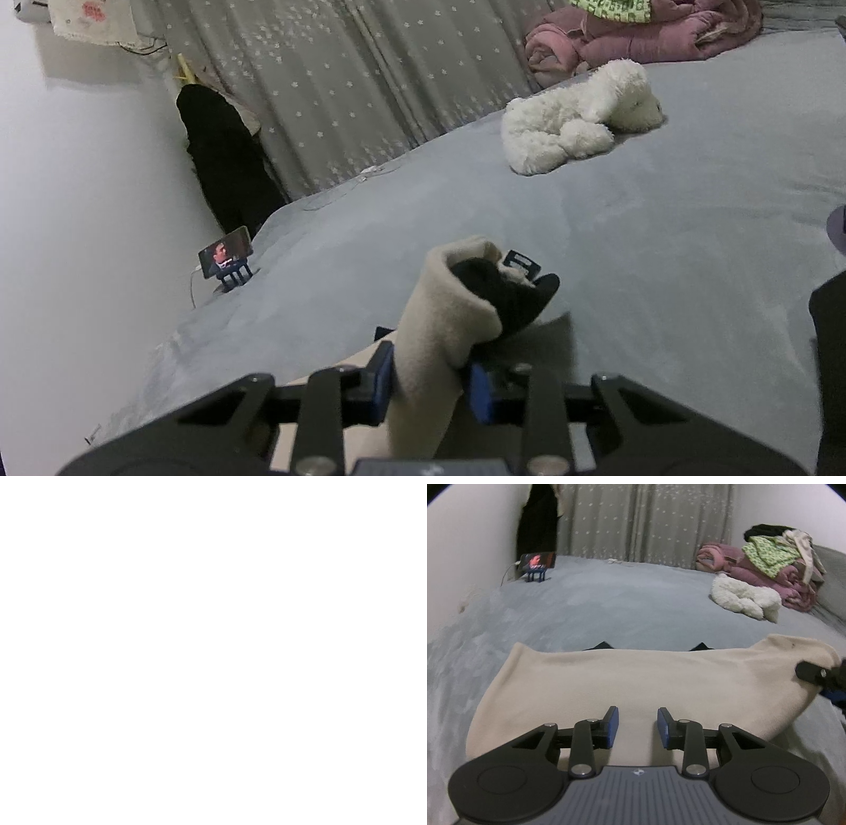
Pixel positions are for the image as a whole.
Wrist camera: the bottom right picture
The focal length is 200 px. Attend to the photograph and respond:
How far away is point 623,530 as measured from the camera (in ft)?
6.12

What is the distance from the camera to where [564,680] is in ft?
0.61

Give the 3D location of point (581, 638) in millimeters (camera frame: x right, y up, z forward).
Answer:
(-90, 42, 299)

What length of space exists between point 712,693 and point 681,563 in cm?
250.3

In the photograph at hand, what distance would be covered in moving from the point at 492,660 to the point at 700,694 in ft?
0.90

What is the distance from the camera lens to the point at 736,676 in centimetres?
21.4

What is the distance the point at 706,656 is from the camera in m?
0.24

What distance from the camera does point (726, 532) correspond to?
204.3 cm

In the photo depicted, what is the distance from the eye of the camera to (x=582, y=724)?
96 mm

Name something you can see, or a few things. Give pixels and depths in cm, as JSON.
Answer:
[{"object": "stand", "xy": [537, 571], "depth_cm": 64.2}, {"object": "grey bed", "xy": [610, 610], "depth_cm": 41.4}, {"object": "white plush toy", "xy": [744, 600], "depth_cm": 57.2}, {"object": "cream fleece garment", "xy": [636, 678], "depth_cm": 19.8}]

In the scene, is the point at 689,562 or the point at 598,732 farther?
the point at 689,562

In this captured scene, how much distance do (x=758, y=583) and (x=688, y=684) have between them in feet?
4.55

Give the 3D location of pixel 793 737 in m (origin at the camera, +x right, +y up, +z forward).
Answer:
(0.194, -0.090, 0.172)

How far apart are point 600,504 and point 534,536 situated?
2.757 ft

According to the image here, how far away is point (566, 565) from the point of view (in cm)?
94.7

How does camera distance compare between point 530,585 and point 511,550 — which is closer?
point 530,585

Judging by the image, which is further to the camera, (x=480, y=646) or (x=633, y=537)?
(x=633, y=537)

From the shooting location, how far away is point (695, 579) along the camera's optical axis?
3.159ft
